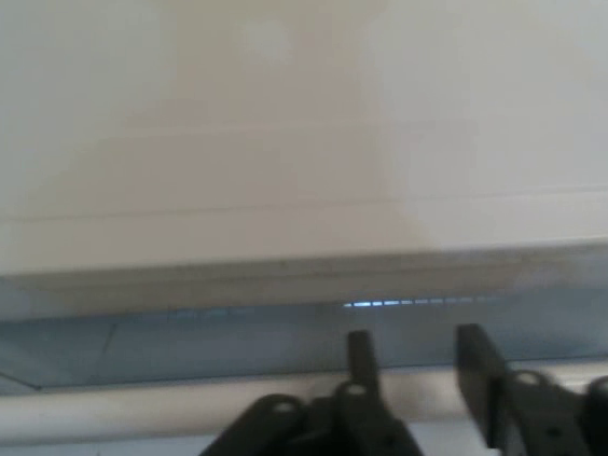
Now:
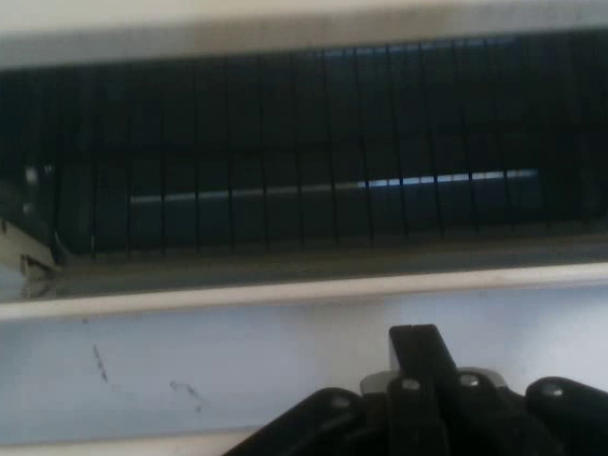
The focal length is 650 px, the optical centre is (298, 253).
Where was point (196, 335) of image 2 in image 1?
[192, 443]
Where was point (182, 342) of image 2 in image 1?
[179, 449]
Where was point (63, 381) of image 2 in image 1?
out of view
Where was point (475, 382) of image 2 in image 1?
on the gripper
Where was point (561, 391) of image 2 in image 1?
on the gripper
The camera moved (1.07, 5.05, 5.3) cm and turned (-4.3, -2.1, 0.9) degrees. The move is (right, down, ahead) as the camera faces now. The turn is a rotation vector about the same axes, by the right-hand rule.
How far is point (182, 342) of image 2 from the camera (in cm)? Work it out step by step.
In image 1: (179, 449)
Lens distortion: small
Without the rotation = (179, 449) rotated by (4.3, 2.1, -0.9) degrees = (208, 397)
Disparity in y = 397 - 342 = 55 px
Pixels from centre = 397 - 253 = 144 px
Depth = (focal length × move down - pixels from centre × move ahead) / disparity = (650 × 5.05 - 144 × 5.3) / 55 = (3282.5 - 763.2) / 55 = 2519.3 / 55 = 45.8 cm
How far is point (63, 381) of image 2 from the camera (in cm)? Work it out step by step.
In image 1: out of view, so can't triangulate
Estimated depth ≈ 45.4 cm
